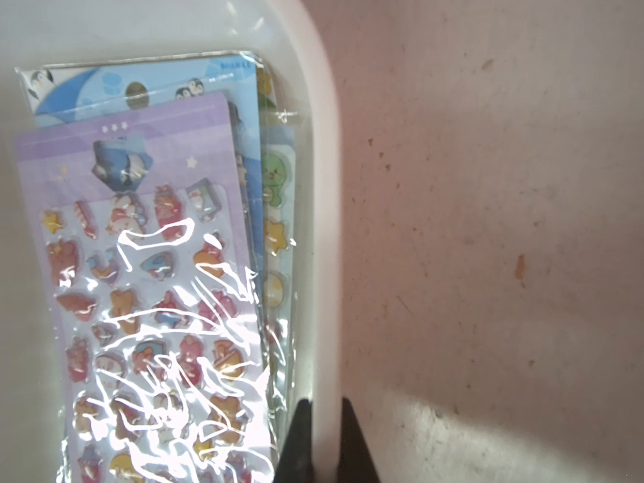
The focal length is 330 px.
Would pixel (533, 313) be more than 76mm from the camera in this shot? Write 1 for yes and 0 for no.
1
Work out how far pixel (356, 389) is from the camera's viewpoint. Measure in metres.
0.131
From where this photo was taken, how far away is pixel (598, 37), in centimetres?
9.3
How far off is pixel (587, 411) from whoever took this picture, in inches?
3.9
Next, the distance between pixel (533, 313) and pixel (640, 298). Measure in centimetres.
2.7
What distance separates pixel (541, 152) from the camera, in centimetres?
10.1
